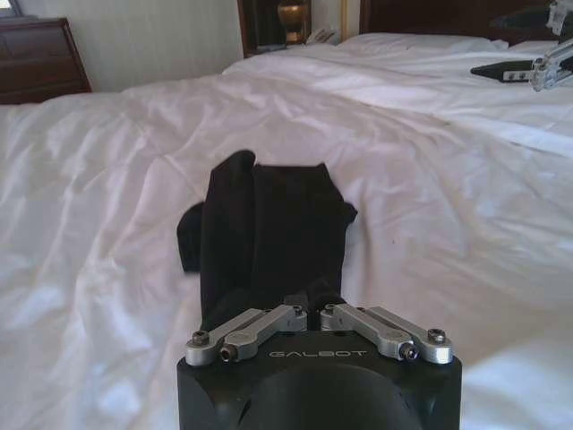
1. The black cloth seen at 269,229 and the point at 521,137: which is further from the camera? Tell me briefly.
The point at 521,137 is more distant.
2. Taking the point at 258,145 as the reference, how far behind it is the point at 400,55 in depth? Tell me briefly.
It's 46.3 cm deeper.
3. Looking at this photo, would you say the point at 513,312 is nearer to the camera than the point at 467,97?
Yes
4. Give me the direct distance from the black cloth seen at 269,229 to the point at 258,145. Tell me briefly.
Somewhere around 37.3 cm.
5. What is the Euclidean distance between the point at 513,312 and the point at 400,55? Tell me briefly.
I'd say 112.7 cm.
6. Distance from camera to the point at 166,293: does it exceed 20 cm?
Yes
